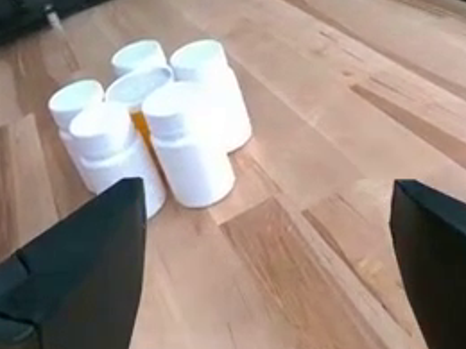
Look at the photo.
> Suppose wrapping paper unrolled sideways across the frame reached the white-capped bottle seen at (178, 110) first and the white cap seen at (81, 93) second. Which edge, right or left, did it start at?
right
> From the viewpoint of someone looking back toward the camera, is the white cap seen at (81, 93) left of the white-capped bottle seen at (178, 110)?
no
